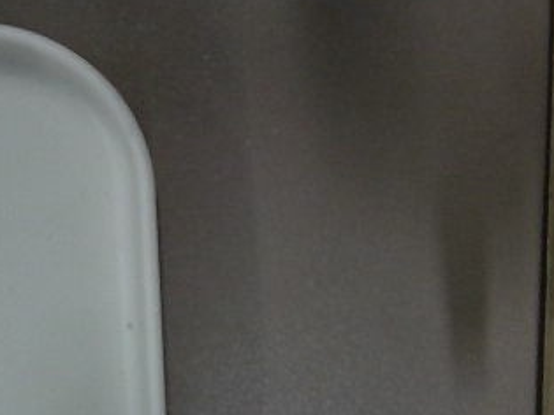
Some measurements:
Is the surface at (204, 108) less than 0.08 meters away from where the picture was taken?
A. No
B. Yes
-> A.
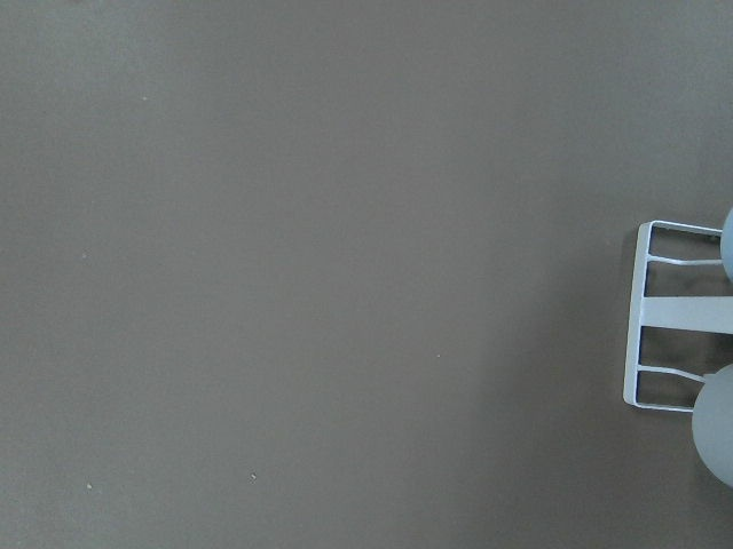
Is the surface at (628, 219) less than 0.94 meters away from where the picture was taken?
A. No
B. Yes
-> B.
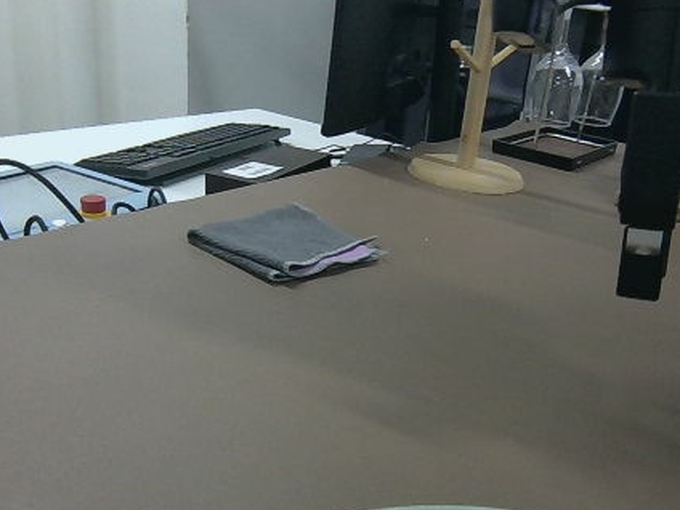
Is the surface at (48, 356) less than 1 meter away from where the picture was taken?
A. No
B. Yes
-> B.
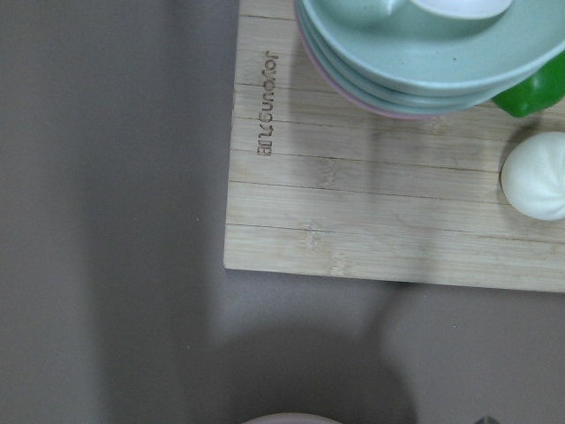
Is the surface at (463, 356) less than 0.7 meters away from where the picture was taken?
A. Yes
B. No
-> A.
